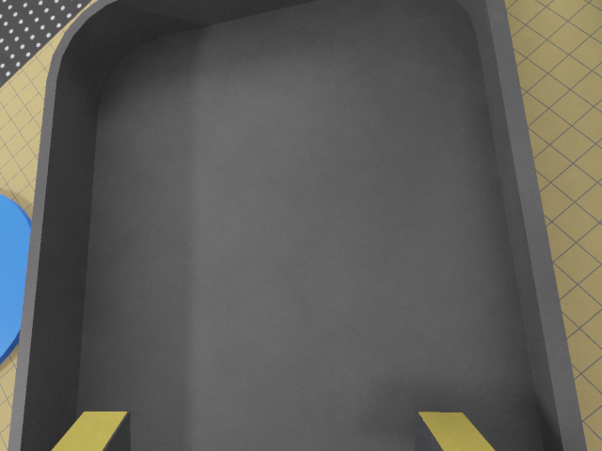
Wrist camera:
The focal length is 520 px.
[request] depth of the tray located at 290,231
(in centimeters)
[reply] 21.5 centimetres.
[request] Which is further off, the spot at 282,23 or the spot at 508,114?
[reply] The spot at 282,23.
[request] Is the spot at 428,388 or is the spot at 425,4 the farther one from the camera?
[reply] The spot at 425,4.
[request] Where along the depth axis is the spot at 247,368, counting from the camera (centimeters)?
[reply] 20.4 centimetres.
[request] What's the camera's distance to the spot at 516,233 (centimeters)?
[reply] 17.8 centimetres.
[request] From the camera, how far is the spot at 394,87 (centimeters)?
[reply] 22.0 centimetres.
